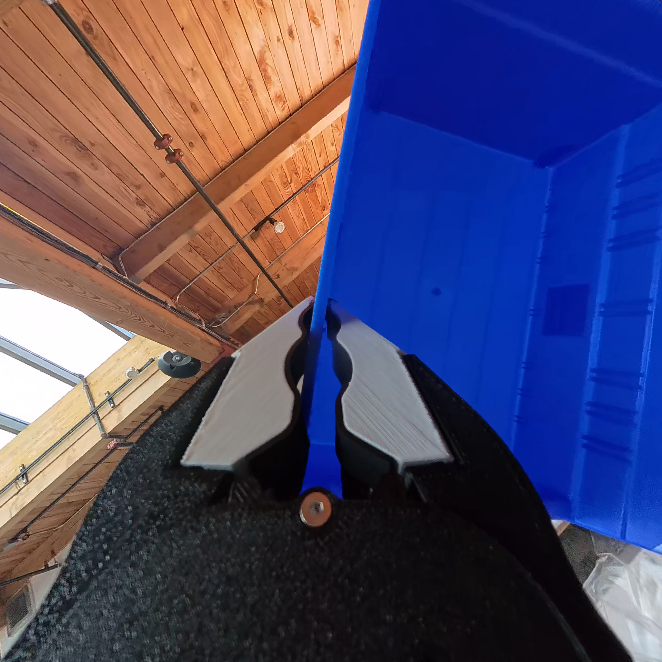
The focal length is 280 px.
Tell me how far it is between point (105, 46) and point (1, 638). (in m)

6.95 m.

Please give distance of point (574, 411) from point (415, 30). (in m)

0.27 m.

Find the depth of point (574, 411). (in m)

0.20 m.

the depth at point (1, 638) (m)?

3.76 m.

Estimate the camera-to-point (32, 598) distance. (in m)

3.88 m.

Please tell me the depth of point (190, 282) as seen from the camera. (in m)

2.84 m.

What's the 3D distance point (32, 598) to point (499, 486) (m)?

6.78 m.

